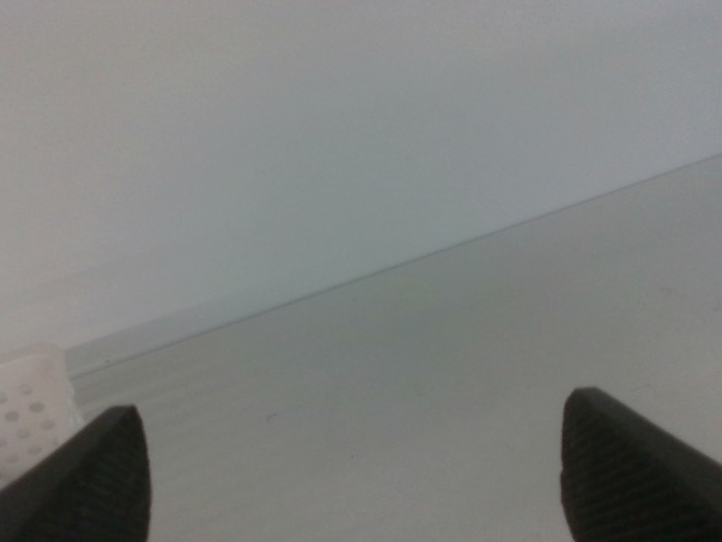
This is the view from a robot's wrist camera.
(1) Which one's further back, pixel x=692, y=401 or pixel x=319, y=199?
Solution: That's pixel x=319, y=199.
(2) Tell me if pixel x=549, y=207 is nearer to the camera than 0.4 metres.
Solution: Nope
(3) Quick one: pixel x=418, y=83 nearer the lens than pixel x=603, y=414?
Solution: Nope
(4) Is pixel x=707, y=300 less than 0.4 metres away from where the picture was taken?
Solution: Nope
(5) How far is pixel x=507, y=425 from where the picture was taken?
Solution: 0.503 metres or so.
